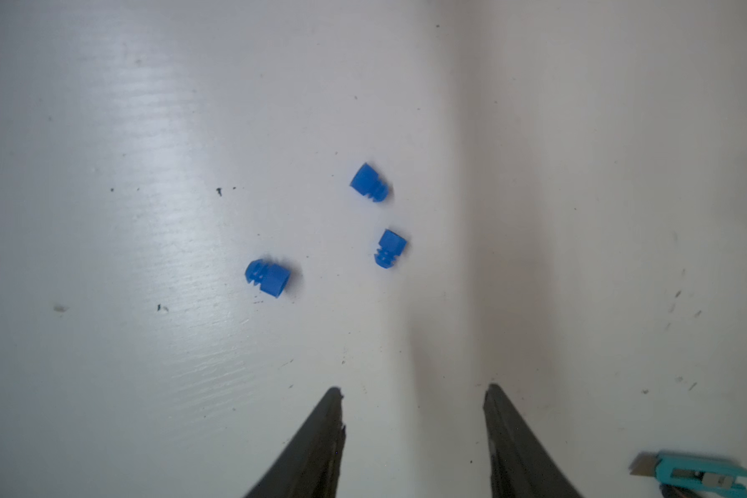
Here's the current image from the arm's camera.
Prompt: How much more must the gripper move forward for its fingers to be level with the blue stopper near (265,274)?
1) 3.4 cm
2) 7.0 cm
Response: 2

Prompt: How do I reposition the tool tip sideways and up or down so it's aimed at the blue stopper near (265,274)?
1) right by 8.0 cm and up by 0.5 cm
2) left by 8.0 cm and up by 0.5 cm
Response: 2

